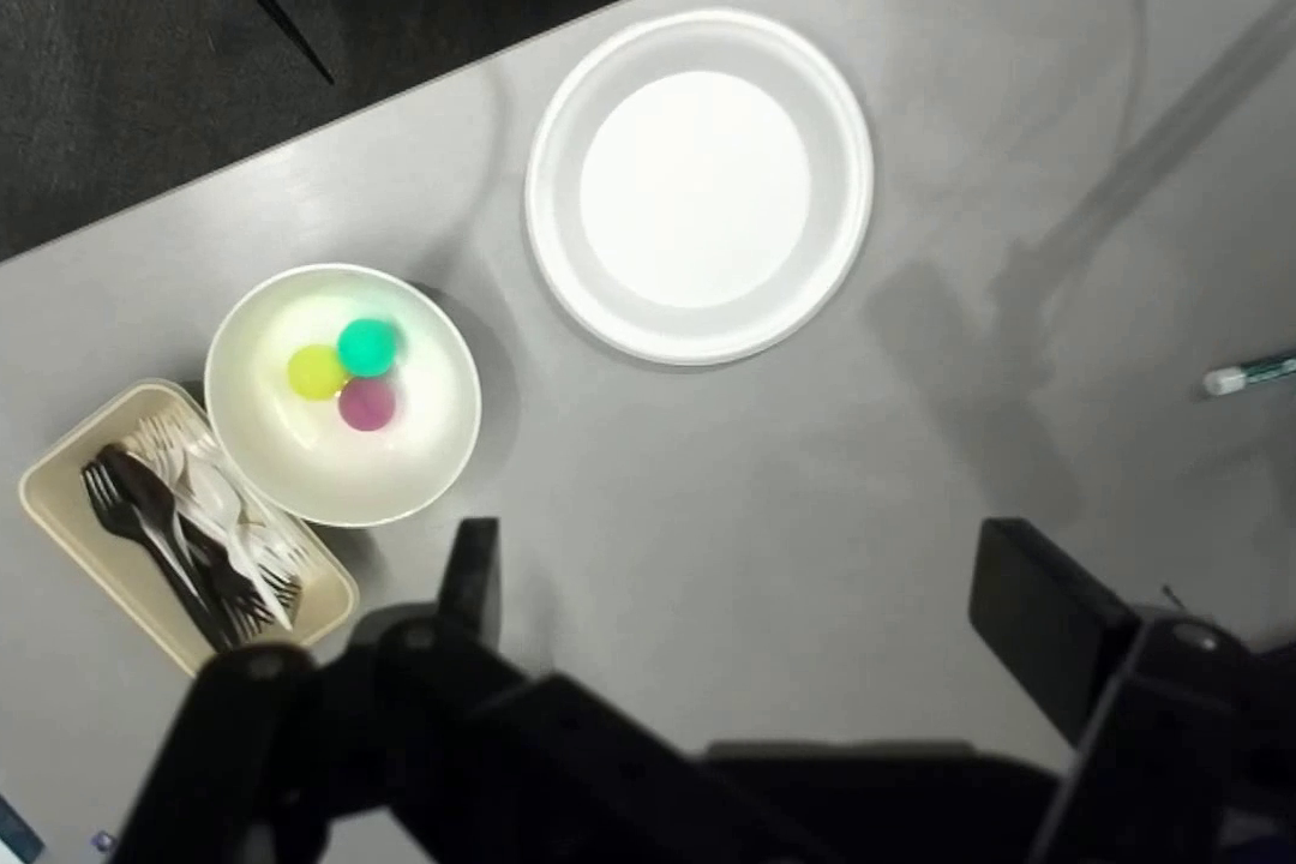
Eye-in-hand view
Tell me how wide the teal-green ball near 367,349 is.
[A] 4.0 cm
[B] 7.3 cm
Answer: A
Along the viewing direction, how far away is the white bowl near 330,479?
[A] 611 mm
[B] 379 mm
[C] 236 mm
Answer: A
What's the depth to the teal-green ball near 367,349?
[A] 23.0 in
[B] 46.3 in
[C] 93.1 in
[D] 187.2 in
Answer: A
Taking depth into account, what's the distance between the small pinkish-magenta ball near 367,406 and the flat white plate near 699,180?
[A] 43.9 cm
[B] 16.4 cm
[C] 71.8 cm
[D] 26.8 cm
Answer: D
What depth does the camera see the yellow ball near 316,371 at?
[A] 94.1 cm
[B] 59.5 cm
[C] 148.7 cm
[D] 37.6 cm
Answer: B
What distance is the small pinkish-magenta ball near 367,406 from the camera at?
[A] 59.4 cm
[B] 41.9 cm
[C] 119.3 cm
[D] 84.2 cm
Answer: A
